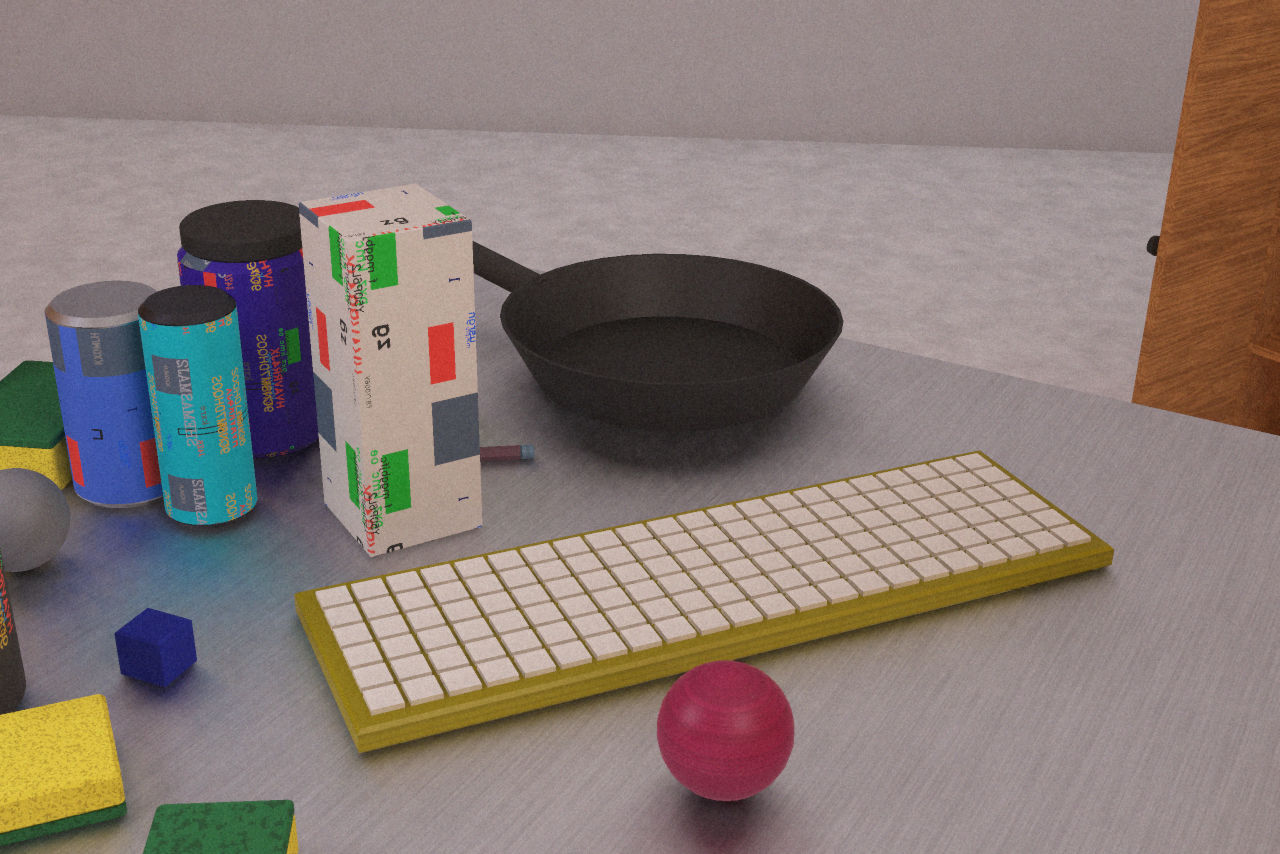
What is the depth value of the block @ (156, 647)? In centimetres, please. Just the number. 75.8
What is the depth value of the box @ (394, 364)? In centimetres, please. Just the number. 84.1
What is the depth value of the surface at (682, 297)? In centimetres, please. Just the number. 119.8
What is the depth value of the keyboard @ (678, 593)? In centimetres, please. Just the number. 82.5
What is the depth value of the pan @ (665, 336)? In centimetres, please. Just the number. 116.3
